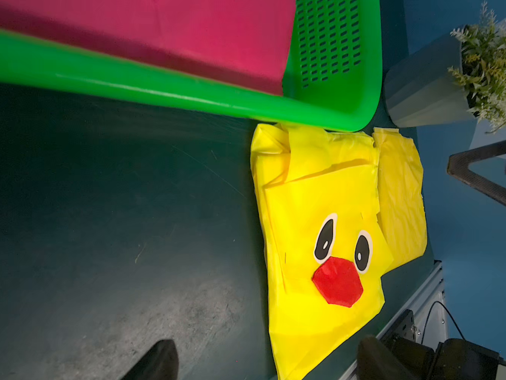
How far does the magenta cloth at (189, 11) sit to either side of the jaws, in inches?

2.2 inches left

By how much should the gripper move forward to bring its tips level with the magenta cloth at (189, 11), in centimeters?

14.4 centimeters

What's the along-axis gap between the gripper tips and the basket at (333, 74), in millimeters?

228 millimeters

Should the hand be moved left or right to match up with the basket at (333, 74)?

right

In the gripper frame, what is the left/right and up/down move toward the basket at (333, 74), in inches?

2.6 inches right; 2.6 inches up

